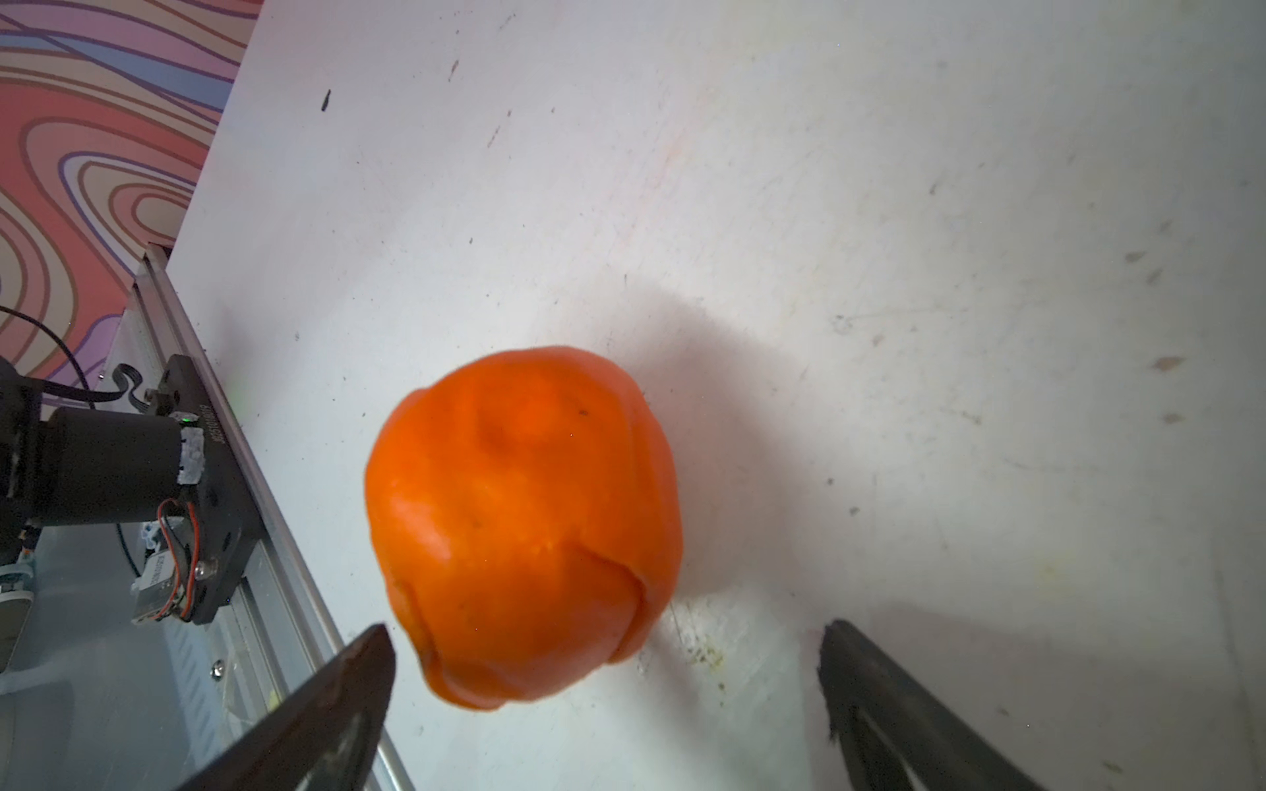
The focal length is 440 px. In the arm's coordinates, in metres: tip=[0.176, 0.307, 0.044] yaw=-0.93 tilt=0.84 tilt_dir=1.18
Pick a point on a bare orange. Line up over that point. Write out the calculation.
Bare orange: pixel (528, 528)
Going straight down, the gripper lands at: (613, 647)
Gap right in the picture ≈ -0.001 m
Gap up in the picture ≈ 0.024 m
Picture right, in the arm's axes = (cos(yaw), sin(yaw)) = (cos(-0.93), sin(-0.93)) = (0.598, -0.802)
Picture up, in the arm's axes = (-sin(yaw), cos(yaw)) = (0.802, 0.598)
Move = gap right * picture right + gap up * picture up = -0.001 * (0.598, -0.802) + 0.024 * (0.802, 0.598) = (0.019, 0.015) m
Goal = tip + move = (0.176, 0.307) + (0.019, 0.015) = (0.195, 0.322) m
Length of the move = sqrt(0.019^2 + 0.015^2) = 0.024 m
Lined up before moving (within 0.02 m)? 0.024 >= 0.02, so no
